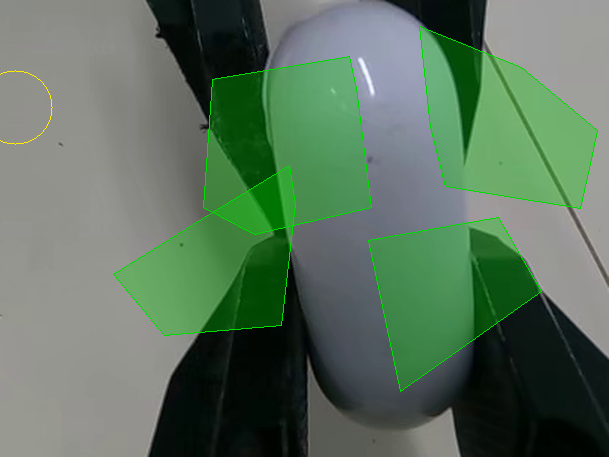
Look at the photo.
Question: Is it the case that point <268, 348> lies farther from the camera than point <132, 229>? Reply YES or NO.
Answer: NO

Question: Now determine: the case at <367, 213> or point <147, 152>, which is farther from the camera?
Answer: point <147, 152>

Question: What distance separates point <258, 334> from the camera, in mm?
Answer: 66 millimetres

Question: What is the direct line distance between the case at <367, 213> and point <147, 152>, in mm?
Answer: 143 millimetres

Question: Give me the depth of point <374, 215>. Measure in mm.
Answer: 62 millimetres

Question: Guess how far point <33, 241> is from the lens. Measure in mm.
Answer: 169 millimetres

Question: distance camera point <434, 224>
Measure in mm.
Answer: 65 millimetres

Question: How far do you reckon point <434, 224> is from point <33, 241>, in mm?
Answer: 139 millimetres

